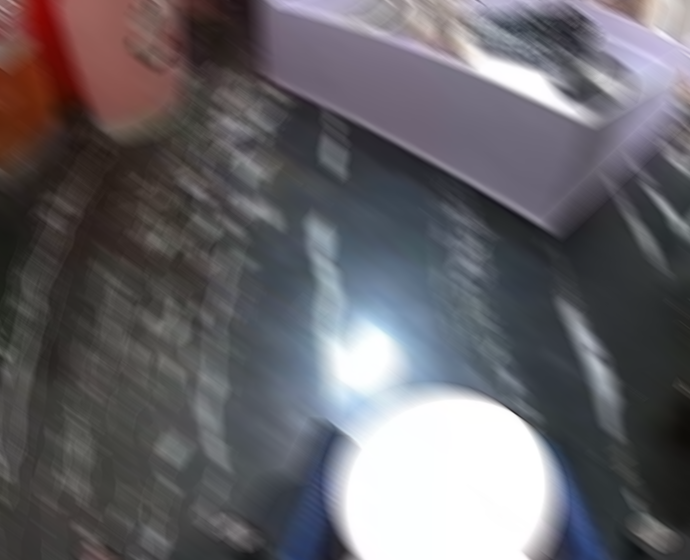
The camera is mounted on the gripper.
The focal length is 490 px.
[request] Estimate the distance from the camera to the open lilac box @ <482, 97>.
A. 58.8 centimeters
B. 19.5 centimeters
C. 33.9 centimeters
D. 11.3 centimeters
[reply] B
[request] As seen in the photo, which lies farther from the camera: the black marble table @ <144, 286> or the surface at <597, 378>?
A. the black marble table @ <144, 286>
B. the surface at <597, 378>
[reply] A
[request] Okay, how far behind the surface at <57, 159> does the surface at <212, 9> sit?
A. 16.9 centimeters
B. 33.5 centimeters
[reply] A
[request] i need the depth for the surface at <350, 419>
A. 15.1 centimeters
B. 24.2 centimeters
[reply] A
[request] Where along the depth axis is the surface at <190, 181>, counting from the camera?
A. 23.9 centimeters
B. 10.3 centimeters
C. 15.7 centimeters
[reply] A
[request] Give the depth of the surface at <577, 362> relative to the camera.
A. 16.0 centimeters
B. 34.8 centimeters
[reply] A
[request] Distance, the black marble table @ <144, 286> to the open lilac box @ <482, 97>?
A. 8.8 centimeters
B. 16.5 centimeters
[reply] B
